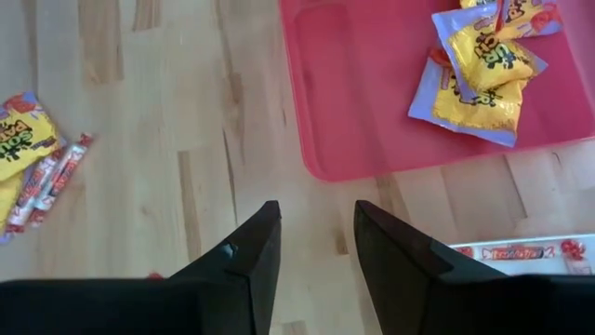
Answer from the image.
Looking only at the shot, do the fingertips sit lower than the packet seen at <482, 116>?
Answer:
Yes
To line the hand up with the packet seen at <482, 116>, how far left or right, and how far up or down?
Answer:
Right: 13.6 cm; up: 0.8 cm
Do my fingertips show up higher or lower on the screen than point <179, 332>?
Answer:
Higher
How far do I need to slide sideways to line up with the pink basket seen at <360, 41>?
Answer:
Right: 4.7 cm
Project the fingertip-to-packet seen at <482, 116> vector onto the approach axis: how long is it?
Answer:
~13.9 cm
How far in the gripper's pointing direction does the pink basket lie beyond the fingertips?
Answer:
~20.1 cm
